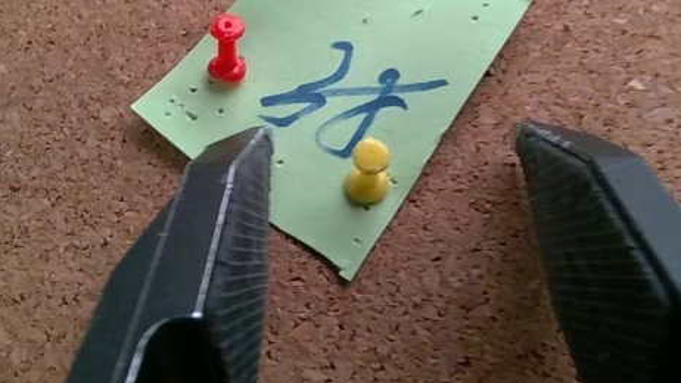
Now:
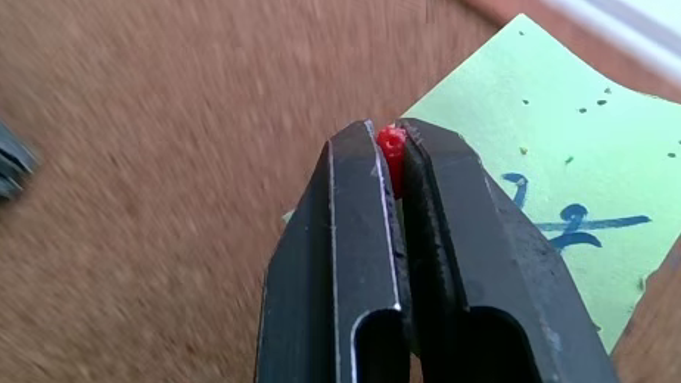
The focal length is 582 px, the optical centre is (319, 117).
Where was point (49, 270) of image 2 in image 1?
out of view
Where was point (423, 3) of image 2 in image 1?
out of view
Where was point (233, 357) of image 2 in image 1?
[62, 185]
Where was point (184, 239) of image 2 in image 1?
out of view
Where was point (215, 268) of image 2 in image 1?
[34, 104]
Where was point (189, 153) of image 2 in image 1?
out of view
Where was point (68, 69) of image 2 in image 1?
out of view
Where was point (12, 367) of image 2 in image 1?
out of view
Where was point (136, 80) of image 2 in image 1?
out of view
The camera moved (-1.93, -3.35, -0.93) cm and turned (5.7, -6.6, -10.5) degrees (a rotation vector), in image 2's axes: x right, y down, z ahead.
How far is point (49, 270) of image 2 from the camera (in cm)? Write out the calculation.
In image 1: out of view, so can't triangulate
Estimated depth ≈ 12.8 cm
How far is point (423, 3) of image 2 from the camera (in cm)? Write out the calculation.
In image 1: out of view, so can't triangulate
Estimated depth ≈ 17.3 cm
